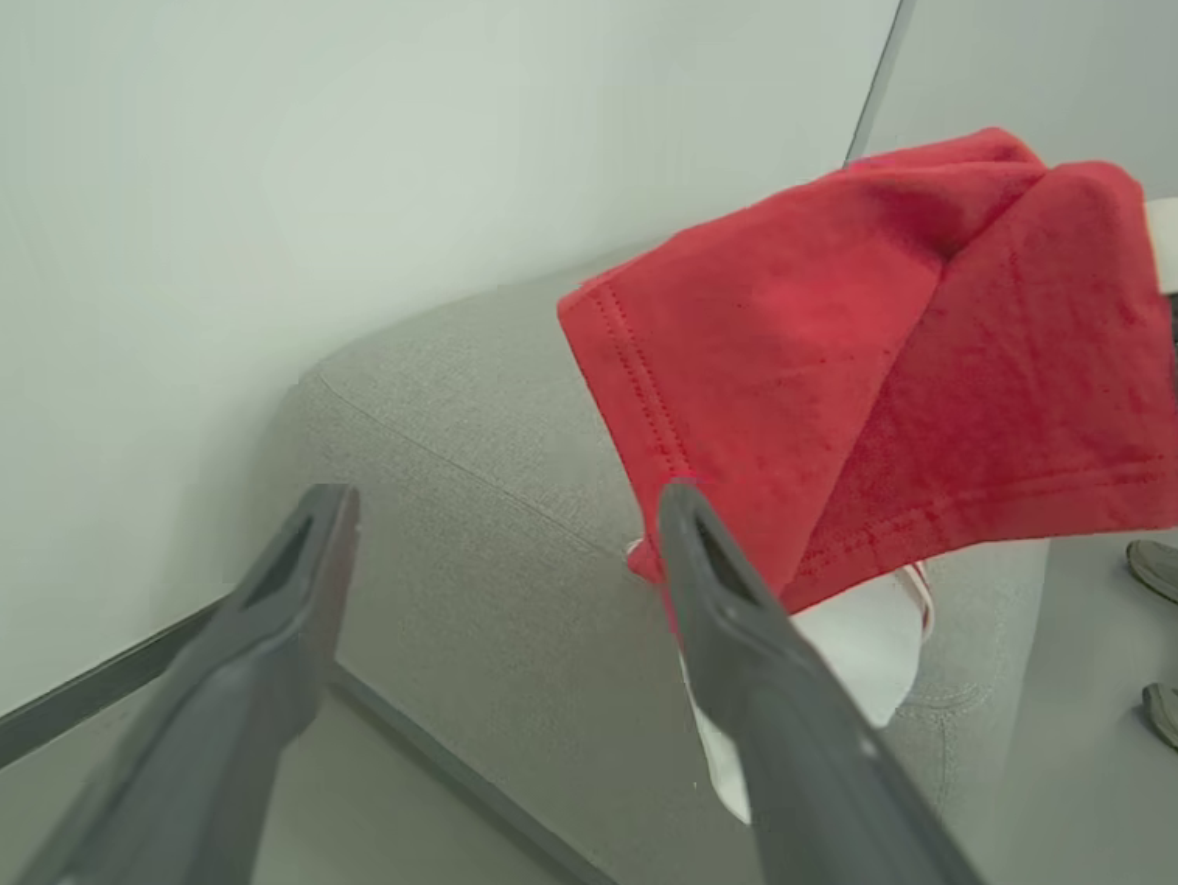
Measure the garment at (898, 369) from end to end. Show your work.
Real span ≈ 15.3 cm
Opposite edges: (611, 435), (1167, 308)
Span in pixels = √((1167 − 611)² + (435 − 308)²) = 570 px
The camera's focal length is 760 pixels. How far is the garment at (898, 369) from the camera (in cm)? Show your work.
Depth = focal length × real span / span in pixels = 760 × 15.3 / 570 = 20.4 cm
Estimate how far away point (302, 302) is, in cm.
64.9
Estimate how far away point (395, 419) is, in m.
0.54
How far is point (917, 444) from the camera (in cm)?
23.6
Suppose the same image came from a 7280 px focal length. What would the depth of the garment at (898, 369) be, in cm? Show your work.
Depth = focal length × real span / span in pixels = 7280 × 15.3 / 570 = 195.4 cm
